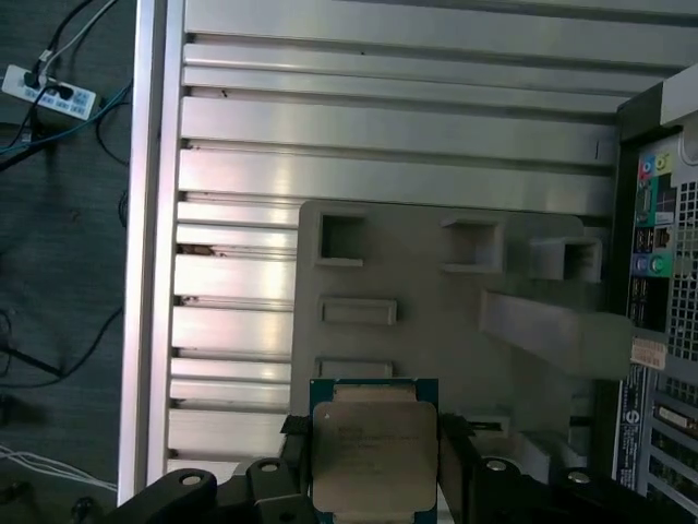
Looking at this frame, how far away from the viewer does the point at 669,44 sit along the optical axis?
1.087 feet

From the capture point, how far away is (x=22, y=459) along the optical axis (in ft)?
3.791

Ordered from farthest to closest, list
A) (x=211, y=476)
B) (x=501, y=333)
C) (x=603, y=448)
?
(x=603, y=448)
(x=501, y=333)
(x=211, y=476)

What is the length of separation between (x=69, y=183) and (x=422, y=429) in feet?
4.152

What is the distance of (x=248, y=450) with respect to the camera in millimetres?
334

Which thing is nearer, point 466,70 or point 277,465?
point 277,465

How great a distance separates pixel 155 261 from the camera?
328 mm

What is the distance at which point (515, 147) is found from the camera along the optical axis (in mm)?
332

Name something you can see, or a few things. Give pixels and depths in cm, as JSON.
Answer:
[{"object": "cpu", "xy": [373, 452], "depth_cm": 14.2}]

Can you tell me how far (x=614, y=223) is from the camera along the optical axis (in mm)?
317

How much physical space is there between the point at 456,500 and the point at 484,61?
12.58 inches

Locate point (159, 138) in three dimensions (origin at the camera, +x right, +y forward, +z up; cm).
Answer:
(-14.5, 32.8, 9.9)

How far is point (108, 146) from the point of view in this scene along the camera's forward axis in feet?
3.669

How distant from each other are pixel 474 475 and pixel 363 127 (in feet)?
0.896

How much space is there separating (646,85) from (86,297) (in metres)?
1.244

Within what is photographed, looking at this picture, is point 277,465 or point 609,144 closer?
point 277,465

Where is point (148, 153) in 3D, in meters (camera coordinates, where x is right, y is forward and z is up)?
(-0.151, 0.323, 0.086)

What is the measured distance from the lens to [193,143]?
0.328m
